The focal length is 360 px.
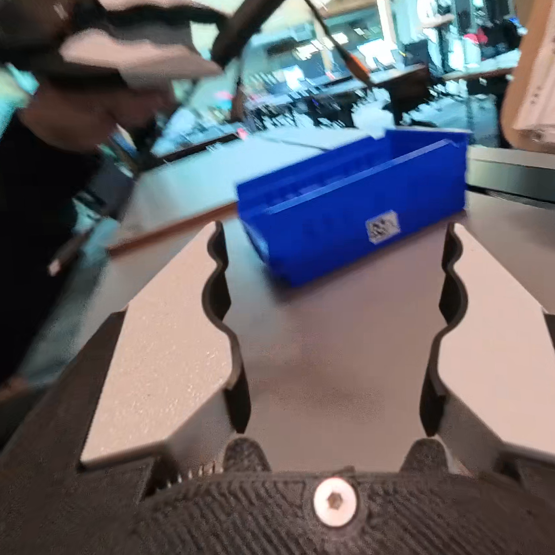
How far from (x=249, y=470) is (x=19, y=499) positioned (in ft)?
0.11

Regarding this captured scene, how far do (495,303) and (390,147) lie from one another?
576 millimetres

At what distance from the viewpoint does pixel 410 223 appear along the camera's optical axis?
0.44m

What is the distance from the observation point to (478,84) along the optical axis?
6.135ft

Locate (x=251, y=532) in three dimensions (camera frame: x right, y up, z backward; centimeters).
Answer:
(-0.3, -3.3, -5.0)

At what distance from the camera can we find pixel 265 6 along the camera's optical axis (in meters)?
0.21

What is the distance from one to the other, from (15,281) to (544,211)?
1.828ft

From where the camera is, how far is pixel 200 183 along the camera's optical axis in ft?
3.81

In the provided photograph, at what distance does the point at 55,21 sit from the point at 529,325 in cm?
32.7

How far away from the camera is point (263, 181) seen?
570mm

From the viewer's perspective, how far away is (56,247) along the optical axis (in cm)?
37.7

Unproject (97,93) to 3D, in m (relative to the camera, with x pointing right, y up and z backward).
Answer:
(-0.130, 0.139, -0.282)

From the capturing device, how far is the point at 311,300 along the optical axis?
1.318ft

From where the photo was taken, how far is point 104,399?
0.07 m

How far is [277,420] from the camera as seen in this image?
10.99 inches

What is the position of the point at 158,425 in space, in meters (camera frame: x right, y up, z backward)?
(-0.020, -0.025, -0.069)
